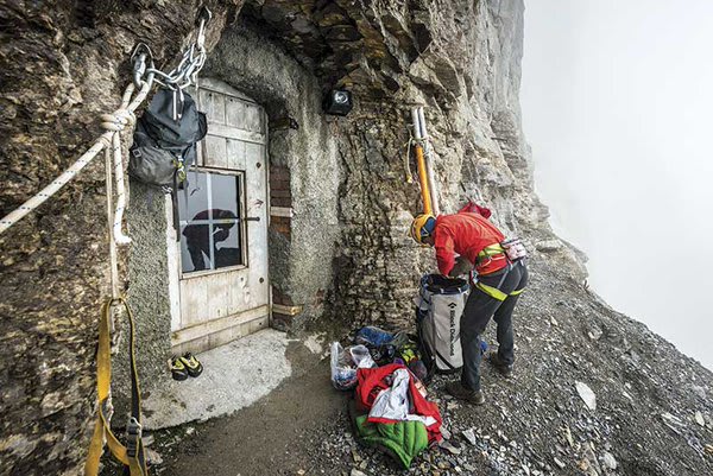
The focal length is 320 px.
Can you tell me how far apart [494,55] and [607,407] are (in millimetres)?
15482

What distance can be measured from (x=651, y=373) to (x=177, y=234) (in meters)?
6.40

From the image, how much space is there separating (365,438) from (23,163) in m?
2.63

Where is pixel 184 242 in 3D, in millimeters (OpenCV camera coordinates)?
(-1677, 46, 3090)

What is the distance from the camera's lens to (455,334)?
3291 millimetres

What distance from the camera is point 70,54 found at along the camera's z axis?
1.38 metres

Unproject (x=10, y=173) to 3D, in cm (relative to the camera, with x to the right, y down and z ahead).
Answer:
(-132, -24, 121)

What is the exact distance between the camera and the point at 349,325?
4.19 meters

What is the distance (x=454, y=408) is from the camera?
9.89 feet

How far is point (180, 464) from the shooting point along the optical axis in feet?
7.15

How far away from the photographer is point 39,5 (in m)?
1.20

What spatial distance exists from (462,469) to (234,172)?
3455 millimetres

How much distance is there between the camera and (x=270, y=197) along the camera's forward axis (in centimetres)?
378

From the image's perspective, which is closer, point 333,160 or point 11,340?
point 11,340

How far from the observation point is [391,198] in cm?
421

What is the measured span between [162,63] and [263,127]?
1977mm

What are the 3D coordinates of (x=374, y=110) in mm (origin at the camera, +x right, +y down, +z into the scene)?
(241, -1660, 4133)

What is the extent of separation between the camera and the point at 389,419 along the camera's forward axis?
242 centimetres

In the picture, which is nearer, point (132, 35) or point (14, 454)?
point (14, 454)

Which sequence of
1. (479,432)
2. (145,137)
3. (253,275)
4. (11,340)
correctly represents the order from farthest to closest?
(253,275) → (479,432) → (145,137) → (11,340)

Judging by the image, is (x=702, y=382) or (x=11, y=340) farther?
(x=702, y=382)

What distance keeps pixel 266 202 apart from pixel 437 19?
3.32 m

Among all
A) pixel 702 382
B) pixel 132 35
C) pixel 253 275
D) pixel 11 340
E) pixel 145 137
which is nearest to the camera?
pixel 11 340
